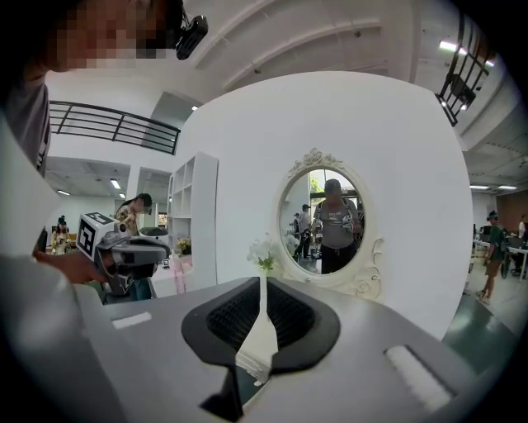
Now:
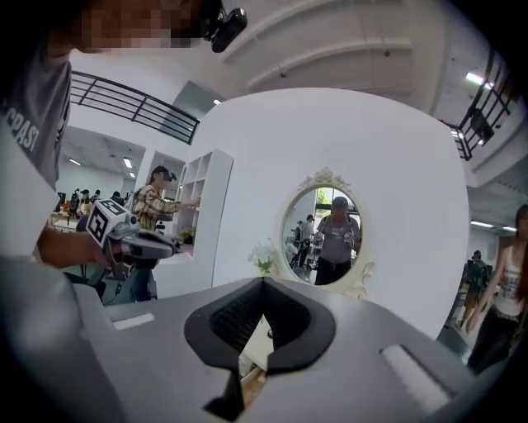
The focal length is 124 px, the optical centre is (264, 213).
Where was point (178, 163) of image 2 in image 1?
[165, 175]
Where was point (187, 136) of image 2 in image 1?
[170, 147]
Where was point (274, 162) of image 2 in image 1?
[259, 154]
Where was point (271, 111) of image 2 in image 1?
[248, 104]
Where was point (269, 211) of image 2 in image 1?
[262, 205]
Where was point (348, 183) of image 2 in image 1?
[340, 161]
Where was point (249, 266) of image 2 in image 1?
[250, 265]
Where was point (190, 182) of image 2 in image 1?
[179, 191]
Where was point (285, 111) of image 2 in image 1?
[263, 101]
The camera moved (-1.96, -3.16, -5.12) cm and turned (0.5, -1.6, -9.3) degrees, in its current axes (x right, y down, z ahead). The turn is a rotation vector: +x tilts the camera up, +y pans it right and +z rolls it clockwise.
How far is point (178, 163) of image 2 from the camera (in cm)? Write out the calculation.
Same point in image 1: (165, 175)
Lens distortion: too large to triangulate
Estimated depth ≈ 273.2 cm
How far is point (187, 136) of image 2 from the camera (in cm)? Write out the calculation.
Same point in image 1: (170, 147)
Lens distortion: too large to triangulate
Estimated depth ≈ 276.3 cm
